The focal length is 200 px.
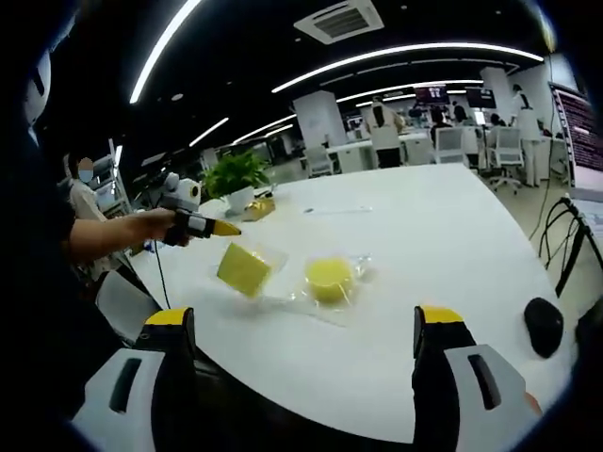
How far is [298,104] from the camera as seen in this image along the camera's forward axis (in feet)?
16.915

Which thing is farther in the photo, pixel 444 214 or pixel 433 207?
pixel 433 207

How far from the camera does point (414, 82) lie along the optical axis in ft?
13.865

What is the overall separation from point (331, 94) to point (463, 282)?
20.910 ft

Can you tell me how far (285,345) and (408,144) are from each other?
3.133 m

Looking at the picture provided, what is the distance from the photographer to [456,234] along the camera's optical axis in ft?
1.154

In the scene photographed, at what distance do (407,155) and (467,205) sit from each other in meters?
2.663

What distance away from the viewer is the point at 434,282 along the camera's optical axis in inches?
10.61

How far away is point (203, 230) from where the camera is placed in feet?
1.097

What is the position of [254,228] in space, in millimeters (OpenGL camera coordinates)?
(-192, -21, -777)

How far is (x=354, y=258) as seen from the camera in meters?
0.411

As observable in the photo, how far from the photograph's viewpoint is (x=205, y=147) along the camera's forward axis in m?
5.326

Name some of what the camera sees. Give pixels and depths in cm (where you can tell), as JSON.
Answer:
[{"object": "round yellow silicone block", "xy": [330, 279], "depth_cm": 31.8}, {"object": "potted plant", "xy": [235, 173], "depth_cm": 92.6}, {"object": "white table", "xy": [442, 234], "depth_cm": 37.0}, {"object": "gold box", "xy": [257, 202], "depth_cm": 86.9}, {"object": "black mouse", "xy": [544, 325]}, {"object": "square yellow block", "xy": [243, 269], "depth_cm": 34.1}]

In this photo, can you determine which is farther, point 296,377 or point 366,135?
point 366,135

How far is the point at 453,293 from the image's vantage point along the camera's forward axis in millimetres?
231

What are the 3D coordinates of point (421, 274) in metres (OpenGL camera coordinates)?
(0.209, -0.091, -0.298)

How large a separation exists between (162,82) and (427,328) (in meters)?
3.669

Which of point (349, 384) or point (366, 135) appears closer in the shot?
point (349, 384)
